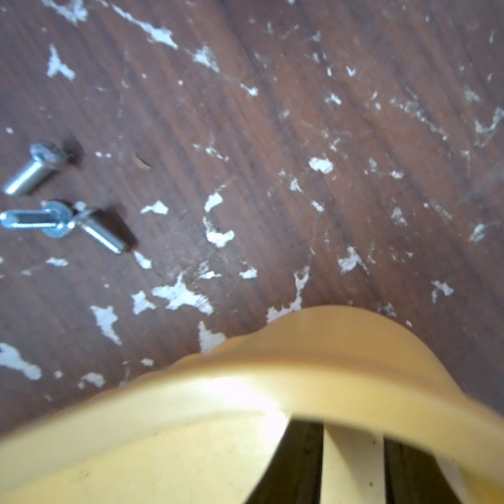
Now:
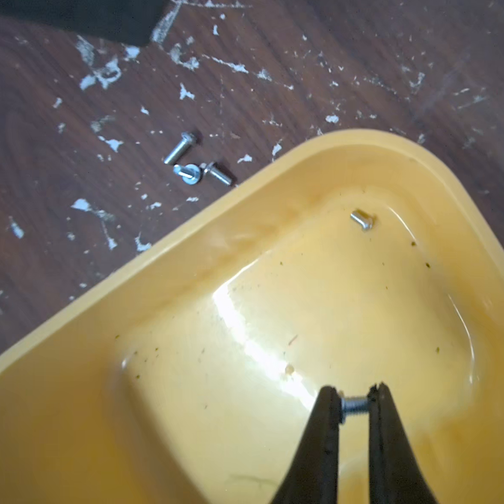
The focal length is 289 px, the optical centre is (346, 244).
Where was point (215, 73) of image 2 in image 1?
[117, 37]
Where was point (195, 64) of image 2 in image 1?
[80, 13]
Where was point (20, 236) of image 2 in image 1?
out of view
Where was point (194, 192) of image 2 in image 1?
[60, 249]
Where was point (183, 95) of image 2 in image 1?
[54, 69]
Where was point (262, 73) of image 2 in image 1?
[202, 53]
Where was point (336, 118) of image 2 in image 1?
[329, 165]
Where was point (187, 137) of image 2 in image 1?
[46, 155]
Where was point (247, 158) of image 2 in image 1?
[160, 207]
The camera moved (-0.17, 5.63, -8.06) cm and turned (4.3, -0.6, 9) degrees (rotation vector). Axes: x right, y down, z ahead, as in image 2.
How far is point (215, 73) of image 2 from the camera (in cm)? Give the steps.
In image 1: (117, 37)
Lens distortion: small, but non-square pixels can throw off triangulation
Depth ≈ 18.2 cm
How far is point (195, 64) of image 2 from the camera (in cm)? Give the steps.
In image 1: (80, 13)
Lens distortion: small, but non-square pixels can throw off triangulation
Depth ≈ 18.2 cm
